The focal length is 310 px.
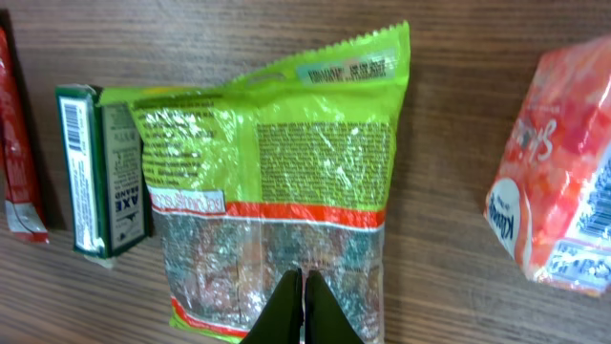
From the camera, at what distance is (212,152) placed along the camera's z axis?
0.493 feet

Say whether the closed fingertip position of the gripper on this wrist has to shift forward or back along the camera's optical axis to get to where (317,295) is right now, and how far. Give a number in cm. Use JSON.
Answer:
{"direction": "back", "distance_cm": 2.1}

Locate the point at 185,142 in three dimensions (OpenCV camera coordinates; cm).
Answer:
(-5.7, -1.4, 15.1)

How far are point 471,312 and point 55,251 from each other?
28.4 cm

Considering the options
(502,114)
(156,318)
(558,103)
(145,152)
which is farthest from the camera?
(156,318)

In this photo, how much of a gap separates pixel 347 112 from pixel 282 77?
3.2 cm

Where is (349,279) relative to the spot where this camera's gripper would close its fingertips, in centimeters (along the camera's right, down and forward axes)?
(2.3, 1.8, 5.5)

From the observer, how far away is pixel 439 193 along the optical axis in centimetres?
14.8

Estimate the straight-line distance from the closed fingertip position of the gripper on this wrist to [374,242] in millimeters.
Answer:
60

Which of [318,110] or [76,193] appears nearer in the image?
[318,110]

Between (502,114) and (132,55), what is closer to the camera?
(502,114)

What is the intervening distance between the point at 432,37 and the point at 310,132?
67 millimetres

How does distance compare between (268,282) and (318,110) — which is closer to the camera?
(318,110)

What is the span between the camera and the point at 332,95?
5.34 inches

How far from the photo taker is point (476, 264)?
5.97 inches

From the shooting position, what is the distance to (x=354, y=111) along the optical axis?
0.440ft

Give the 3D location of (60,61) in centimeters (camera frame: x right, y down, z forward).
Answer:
(-14.9, -6.8, 18.9)

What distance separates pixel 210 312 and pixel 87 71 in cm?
16.2

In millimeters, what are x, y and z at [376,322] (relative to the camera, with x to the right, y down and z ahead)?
(38, 77, 156)

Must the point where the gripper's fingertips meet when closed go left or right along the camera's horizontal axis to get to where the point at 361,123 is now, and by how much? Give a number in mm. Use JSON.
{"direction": "right", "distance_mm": 26}

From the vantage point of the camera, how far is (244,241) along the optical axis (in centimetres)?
16.1

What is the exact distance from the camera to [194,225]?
16.5 cm

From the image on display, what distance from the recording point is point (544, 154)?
98 millimetres

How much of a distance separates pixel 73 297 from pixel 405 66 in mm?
287

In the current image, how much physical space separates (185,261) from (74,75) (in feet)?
0.438

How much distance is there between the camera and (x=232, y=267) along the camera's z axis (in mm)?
167

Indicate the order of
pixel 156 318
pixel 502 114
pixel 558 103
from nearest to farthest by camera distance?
1. pixel 558 103
2. pixel 502 114
3. pixel 156 318
